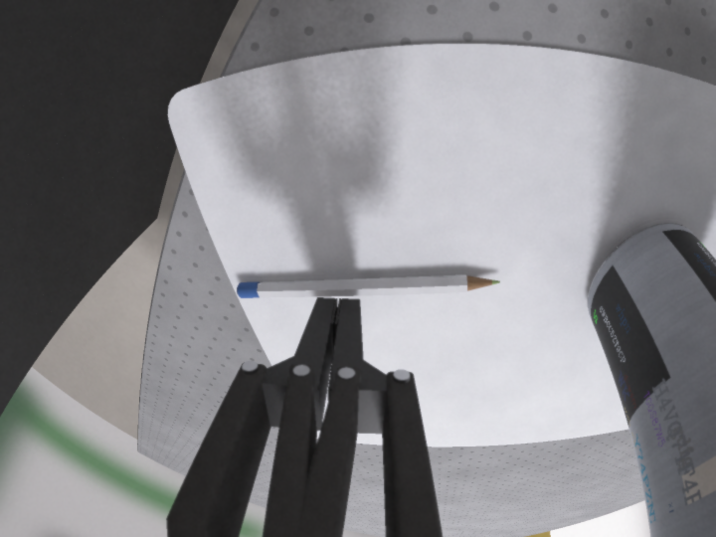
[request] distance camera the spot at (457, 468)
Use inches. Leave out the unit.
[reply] 11.4
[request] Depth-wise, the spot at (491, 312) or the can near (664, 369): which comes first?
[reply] can near (664, 369)
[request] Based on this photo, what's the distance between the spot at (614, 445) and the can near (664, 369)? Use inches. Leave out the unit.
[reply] 10.8
